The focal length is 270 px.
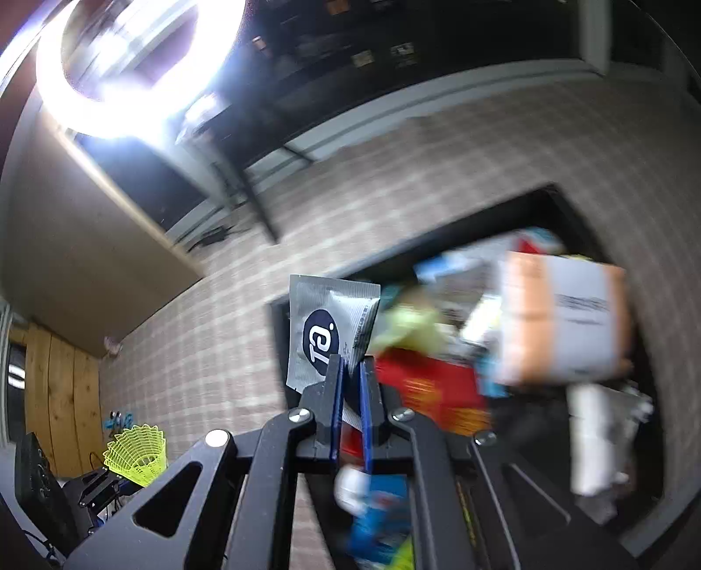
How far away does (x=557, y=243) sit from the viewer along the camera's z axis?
195mm

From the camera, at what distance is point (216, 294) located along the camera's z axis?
358mm

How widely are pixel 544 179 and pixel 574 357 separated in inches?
9.02

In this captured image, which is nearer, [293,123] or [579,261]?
[579,261]

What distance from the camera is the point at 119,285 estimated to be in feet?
1.144

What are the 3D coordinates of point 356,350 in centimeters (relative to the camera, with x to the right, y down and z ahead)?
(0.3, 2.6, 11.9)

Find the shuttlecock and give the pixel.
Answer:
(138,451)

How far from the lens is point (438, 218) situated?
0.268 m

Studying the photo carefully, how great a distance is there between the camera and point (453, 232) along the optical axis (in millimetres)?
216

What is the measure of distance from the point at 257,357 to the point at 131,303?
1.072 ft

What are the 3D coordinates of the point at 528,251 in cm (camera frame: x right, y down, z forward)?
(14.5, -3.3, 18.2)

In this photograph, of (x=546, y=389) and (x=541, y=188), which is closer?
(x=546, y=389)

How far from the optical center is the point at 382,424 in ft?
0.249

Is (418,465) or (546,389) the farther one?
(546,389)

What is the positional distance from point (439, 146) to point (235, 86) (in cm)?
26.9

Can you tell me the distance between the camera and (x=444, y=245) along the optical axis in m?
0.224

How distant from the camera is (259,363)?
0.290 metres
